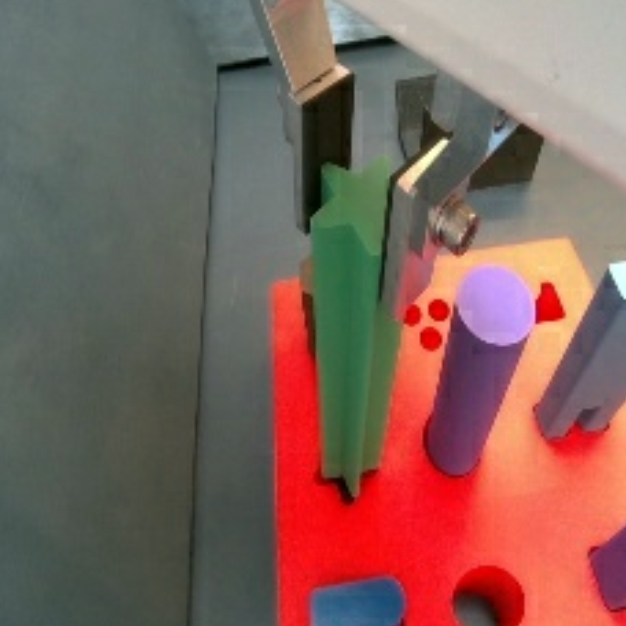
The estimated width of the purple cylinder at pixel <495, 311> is 28 mm.
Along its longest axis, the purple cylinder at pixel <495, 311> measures 100 mm.
